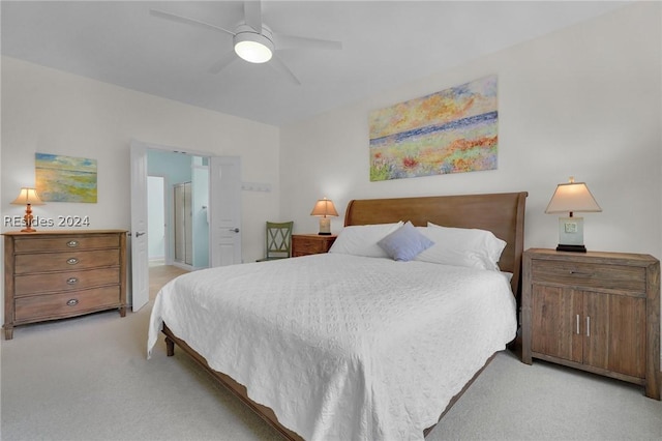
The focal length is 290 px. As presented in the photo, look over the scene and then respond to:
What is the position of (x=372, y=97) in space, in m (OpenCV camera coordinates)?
(0.55, -1.61, 3.85)

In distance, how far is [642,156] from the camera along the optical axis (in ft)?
7.23

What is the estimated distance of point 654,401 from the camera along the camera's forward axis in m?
1.76

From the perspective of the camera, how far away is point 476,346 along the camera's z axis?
1.67 m

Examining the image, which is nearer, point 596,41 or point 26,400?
point 26,400

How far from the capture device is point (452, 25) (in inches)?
97.6

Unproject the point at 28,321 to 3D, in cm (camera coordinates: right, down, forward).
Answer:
(-285, 95, 277)

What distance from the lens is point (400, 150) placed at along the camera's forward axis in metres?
3.57

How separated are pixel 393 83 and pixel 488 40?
1081 millimetres

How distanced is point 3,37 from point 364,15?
324 centimetres

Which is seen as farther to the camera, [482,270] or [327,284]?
[482,270]

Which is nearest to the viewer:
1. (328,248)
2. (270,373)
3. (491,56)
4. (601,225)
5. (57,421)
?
(270,373)

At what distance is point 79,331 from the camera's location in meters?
2.83

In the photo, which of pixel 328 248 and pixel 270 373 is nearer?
pixel 270 373

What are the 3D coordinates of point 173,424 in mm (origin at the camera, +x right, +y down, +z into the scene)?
(-835, 1081, 1556)

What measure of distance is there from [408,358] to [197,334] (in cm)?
131

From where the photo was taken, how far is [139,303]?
357 cm

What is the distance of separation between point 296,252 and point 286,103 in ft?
6.93

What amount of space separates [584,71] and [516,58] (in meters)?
0.57

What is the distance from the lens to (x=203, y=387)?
1903 mm

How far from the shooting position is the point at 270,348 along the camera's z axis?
1281 millimetres

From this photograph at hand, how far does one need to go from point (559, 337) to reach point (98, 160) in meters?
4.89

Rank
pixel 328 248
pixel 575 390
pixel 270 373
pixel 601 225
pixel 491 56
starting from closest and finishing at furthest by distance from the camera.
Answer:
pixel 270 373
pixel 575 390
pixel 601 225
pixel 491 56
pixel 328 248
